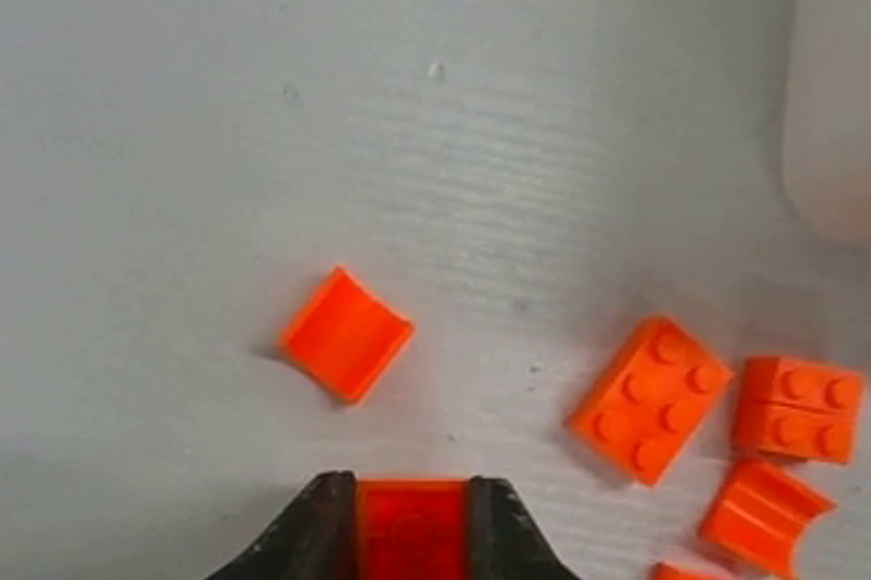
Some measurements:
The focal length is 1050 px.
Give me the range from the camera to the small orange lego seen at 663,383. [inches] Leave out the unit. 6.7
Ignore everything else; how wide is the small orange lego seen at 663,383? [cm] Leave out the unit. 2.4
